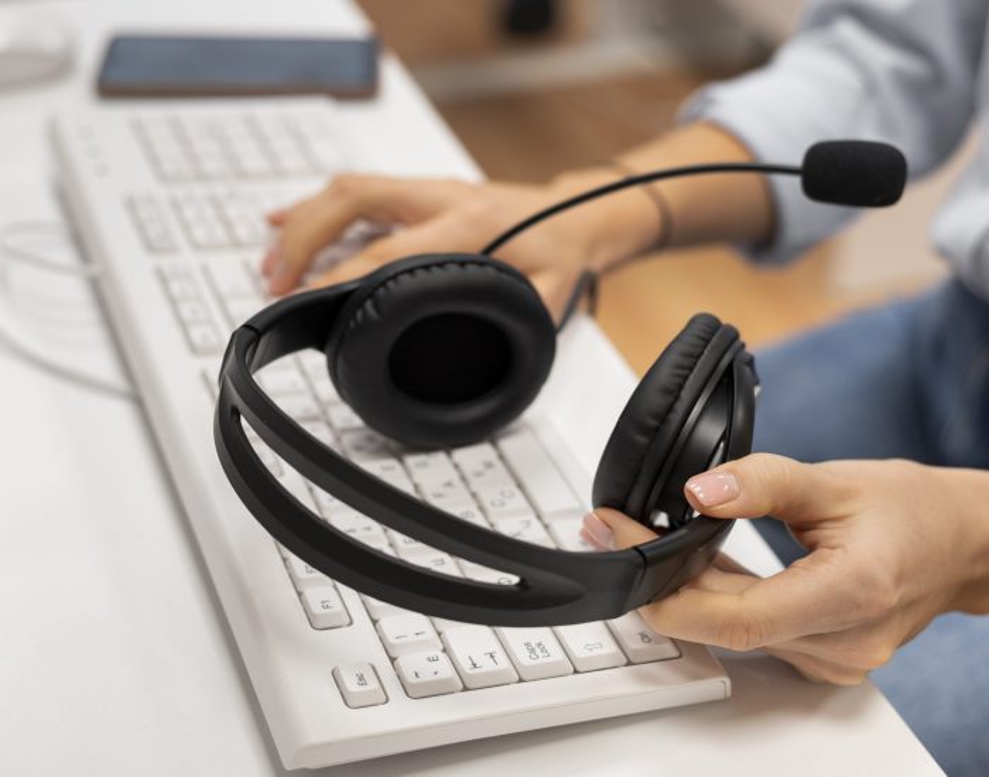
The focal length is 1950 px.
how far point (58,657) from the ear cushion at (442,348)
16.2cm.
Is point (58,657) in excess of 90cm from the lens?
No.
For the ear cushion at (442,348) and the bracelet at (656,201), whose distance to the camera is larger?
The bracelet.
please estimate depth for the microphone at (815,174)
69.9cm.
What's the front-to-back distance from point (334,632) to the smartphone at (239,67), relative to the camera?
33.9cm.
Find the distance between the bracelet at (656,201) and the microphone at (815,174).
14.3cm.
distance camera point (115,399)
71.2cm.
